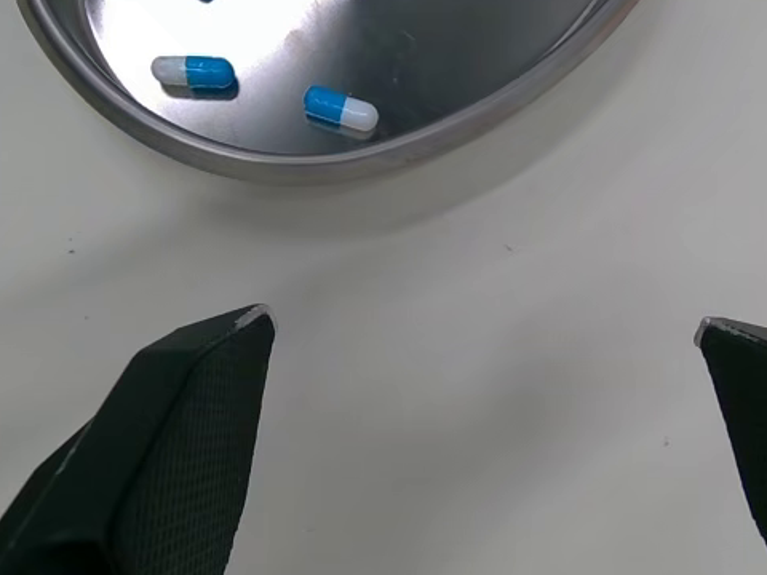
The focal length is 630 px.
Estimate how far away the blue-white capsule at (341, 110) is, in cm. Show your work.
True span ~ 1.9 cm
Edge pixels: (304, 98), (377, 122)
Apparent span = sqrt((377 - 304)**2 + (122 - 98)**2) = 77 px
Distance = focal length * true span / apparent span = 630 * 1.9 / 77 = 15.5 cm
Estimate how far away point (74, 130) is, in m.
0.151
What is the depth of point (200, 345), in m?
0.075
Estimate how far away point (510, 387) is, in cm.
15.1
